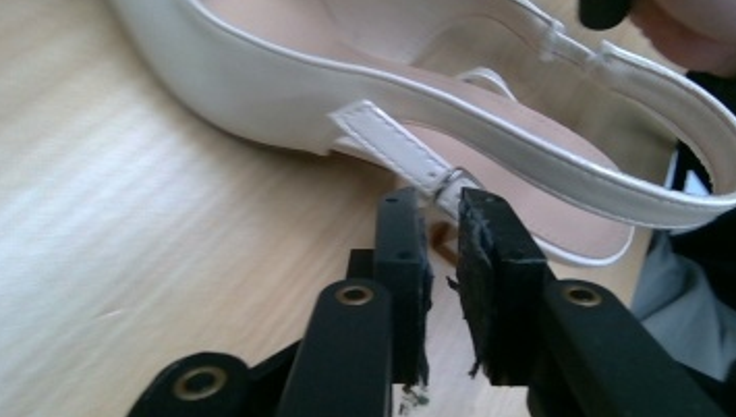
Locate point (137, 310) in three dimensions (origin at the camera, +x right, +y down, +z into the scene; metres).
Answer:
(-0.067, 0.030, 0.135)

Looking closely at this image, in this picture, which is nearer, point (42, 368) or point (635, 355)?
point (635, 355)

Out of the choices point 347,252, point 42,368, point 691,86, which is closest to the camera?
point 691,86

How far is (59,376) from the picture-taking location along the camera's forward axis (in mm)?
122

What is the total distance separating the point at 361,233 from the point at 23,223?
104 millimetres

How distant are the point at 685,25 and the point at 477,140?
0.172 metres

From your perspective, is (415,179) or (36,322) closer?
(415,179)

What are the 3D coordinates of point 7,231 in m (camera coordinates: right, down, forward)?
(-0.098, 0.006, 0.127)

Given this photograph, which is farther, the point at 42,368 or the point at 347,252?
the point at 347,252

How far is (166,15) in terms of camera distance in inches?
5.01

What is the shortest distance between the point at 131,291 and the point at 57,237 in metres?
0.025

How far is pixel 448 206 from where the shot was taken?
9.9 cm

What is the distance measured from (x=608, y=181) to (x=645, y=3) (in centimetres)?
17.7

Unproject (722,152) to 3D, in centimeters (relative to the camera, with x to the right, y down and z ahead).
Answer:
(7.7, -1.2, 9.3)

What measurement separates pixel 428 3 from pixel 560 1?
0.650 feet

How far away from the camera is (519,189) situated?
128mm

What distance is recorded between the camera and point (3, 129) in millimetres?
135

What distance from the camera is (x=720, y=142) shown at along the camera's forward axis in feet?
0.307

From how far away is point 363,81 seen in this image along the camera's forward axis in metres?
0.103

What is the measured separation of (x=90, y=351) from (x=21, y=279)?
0.026 metres

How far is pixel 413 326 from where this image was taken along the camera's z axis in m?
0.077

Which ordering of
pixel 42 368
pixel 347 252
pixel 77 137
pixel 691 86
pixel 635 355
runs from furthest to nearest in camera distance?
pixel 347 252
pixel 77 137
pixel 42 368
pixel 691 86
pixel 635 355

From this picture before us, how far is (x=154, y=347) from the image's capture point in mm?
134
